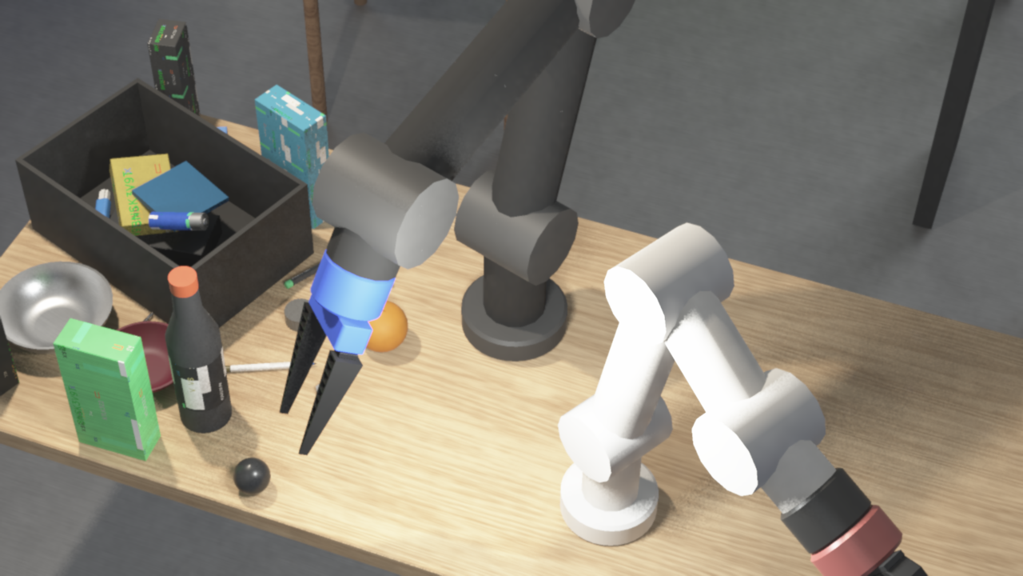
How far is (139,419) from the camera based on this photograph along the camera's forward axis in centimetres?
200.3

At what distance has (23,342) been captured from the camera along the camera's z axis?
2.152 m

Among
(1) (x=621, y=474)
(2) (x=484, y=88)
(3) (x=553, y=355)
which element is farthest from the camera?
(3) (x=553, y=355)

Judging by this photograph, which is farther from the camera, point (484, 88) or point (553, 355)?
point (553, 355)

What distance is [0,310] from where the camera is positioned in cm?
216.2

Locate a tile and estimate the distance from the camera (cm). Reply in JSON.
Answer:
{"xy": [180, 192], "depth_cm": 222.2}

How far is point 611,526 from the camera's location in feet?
6.424

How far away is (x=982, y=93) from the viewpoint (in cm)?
366.9

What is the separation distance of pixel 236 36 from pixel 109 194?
153.8cm

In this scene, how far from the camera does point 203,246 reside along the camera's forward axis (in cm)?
223.2

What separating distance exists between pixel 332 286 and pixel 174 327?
274 mm

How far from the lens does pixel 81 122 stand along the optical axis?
2.262 m

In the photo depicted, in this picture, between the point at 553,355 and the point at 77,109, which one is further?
the point at 77,109

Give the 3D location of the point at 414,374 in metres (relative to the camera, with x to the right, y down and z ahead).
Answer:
(-0.115, 0.102, 2.145)

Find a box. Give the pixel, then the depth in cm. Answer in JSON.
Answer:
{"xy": [108, 389], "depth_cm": 197.1}

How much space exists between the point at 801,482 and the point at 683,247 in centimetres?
23.9

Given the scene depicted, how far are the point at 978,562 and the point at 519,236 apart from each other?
2.019ft

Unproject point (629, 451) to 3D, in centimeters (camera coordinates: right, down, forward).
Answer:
(12.2, 16.9, 187.7)

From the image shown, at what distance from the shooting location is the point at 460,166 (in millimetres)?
1796
